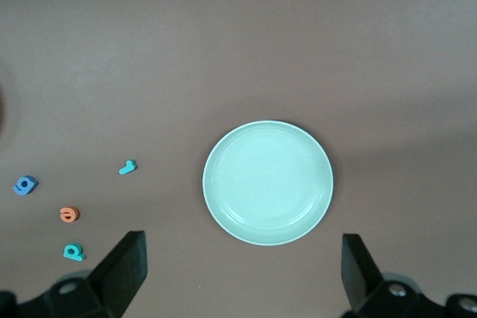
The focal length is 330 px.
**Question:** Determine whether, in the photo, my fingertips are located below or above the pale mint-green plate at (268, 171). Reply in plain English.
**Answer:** In the photo, the fingertips are below the pale mint-green plate at (268, 171).

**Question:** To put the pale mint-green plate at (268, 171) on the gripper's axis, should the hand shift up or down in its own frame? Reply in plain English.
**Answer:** It's down.

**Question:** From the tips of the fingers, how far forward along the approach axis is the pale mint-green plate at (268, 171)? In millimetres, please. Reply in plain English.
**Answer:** 356 mm.

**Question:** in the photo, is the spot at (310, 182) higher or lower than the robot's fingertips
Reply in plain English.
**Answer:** In the photo, the spot at (310, 182) appears higher than the robot's fingertips.

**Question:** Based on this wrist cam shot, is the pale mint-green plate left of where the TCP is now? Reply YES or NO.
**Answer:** NO.

